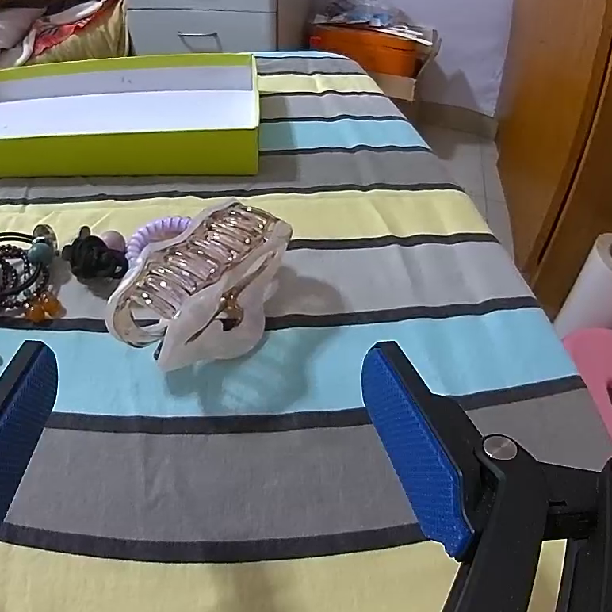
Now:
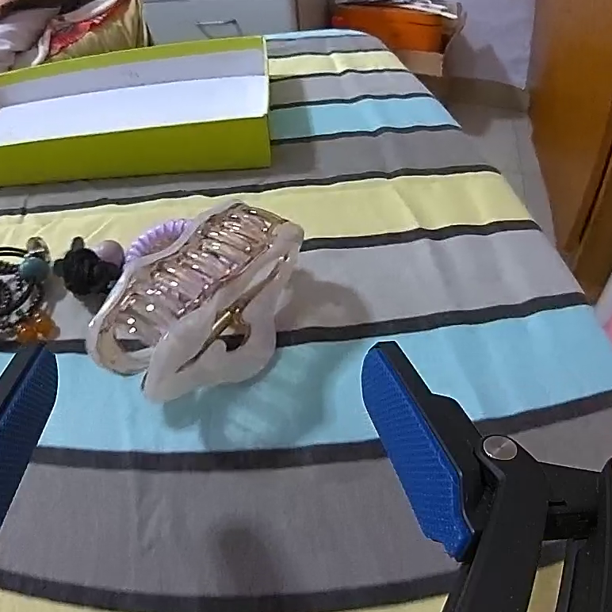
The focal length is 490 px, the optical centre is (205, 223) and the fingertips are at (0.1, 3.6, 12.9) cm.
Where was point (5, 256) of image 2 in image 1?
[12, 241]
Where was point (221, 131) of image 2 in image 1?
[213, 139]
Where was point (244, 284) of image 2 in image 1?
[243, 272]
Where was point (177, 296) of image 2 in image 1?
[189, 277]
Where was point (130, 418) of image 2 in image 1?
[134, 387]
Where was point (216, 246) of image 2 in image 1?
[219, 236]
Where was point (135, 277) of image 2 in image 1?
[150, 258]
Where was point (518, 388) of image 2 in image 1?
[476, 372]
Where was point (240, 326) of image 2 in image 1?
[234, 310]
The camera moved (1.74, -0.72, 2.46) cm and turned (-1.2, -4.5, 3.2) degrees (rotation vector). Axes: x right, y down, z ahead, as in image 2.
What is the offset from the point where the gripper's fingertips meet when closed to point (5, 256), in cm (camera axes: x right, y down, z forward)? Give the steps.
In image 1: (12, 241)
Lens distortion: significant, but it mostly cancels in the depth
Corrected for the turn = (12, 241) rotated by (1.2, 4.5, -3.2) degrees = (56, 240)
Parallax in x = 56 − 5 = 51 px
Pixels from centre = 56 − 205 = -149 px
Depth = (focal length × move right − pixels from centre × move ahead) ÷ parallax = (490 × 1.74 − (-149) × 2.46) ÷ 51 = (852.6 − (-366.54)) ÷ 51 = 1219.14 ÷ 51 = 23.9 cm
Right of the camera ≈ -10.4 cm
Down from the camera ≈ 1.7 cm
From the fingertips = (right, down, depth) − fingertips = (-10.4, 1.7, 23.9) − (0.1, 3.6, 12.9) = (-10.5, -1.9, 11.0) cm
If I closed now, would that point be between the fingertips? no
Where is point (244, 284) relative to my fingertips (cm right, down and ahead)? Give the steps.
In image 1: (243, 272)
Lens distortion: small
Corrected for the turn = (243, 272) rotated by (1.2, 4.5, -3.2) degrees = (284, 259)
Parallax in x = 284 − 244 = 40 px
Pixels from centre = 284 − 205 = 79 px
Depth = (focal length × move right − pixels from centre × move ahead) ÷ parallax = (490 × 1.74 − 79 × 2.46) ÷ 40 = (852.6 − 194.34) ÷ 40 = 658.26 ÷ 40 = 16.5 cm
Right of the camera = (x − centre x) × depth ÷ focal length = (244 − 205) × 16.5 ÷ 490 = 1.3 cm
Down from the camera = (y − centre y) × depth ÷ focal length = (284 − 223) × 16.5 ÷ 490 = 2.1 cm
From the fingertips = (right, down, depth) − fingertips = (1.3, 2.1, 16.5) − (0.1, 3.6, 12.9) = (1.2, -1.5, 3.6) cm
If I closed now, would that point be between the fingertips? no
